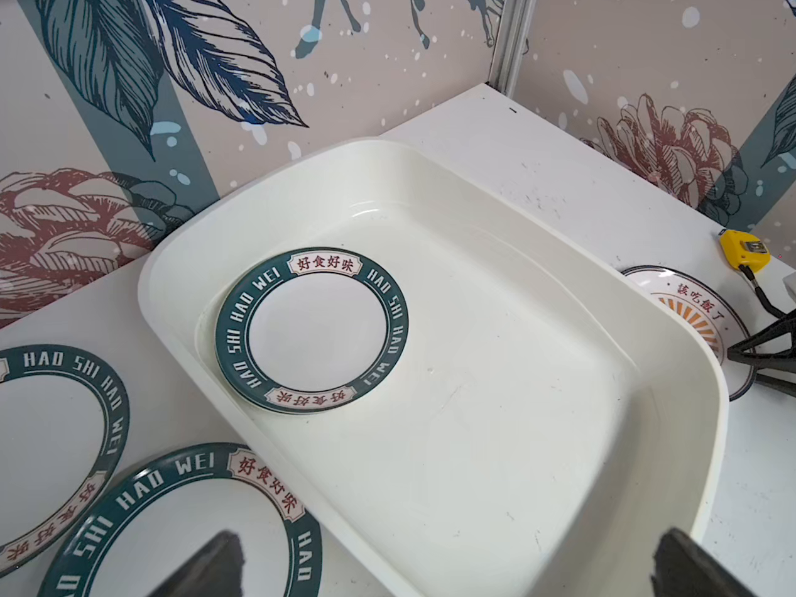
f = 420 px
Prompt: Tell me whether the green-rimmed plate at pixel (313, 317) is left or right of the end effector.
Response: I'd say left.

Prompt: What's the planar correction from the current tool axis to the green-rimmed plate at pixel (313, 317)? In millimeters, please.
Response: Move 135 millimeters to the left and 115 millimeters down.

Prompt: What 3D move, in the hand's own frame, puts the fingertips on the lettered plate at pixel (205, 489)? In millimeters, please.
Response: The fingertips will meet the lettered plate at pixel (205, 489) after a gripper-frame move of 192 millimeters to the left, 185 millimeters down and 177 millimeters forward.

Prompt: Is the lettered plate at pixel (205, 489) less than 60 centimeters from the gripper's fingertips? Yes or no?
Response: Yes.

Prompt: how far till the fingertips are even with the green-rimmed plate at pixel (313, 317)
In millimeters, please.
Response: I'd say 317 millimeters.

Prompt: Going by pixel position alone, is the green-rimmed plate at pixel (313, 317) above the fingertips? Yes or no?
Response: Yes.

